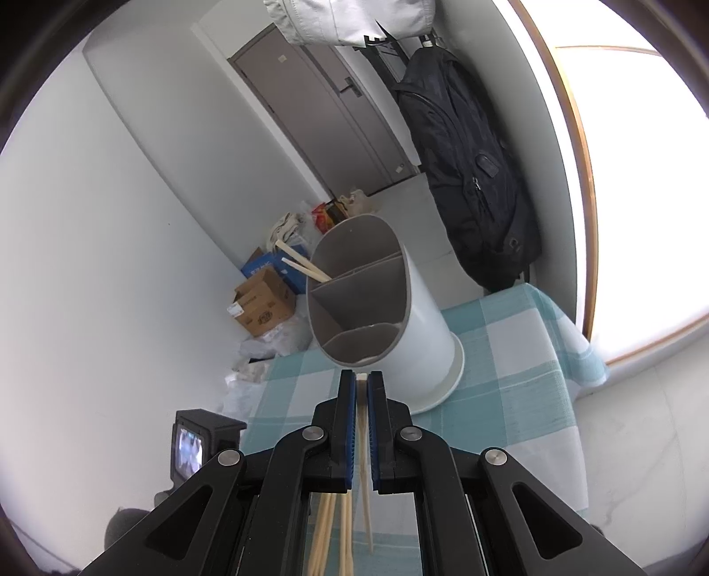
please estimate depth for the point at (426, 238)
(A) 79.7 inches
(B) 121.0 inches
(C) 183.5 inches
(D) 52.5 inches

D

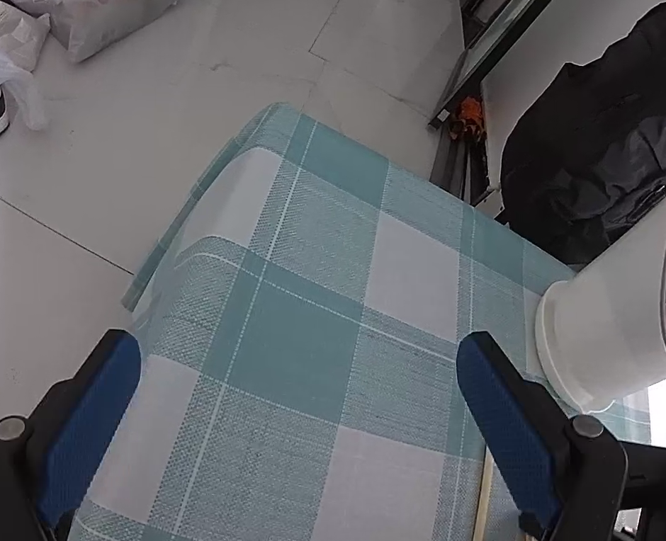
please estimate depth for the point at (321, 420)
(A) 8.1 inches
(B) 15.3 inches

A

